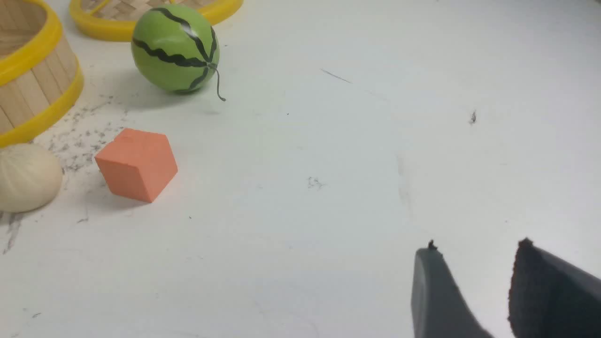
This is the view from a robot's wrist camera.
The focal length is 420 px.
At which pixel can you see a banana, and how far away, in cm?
No banana in view, so I can't say.
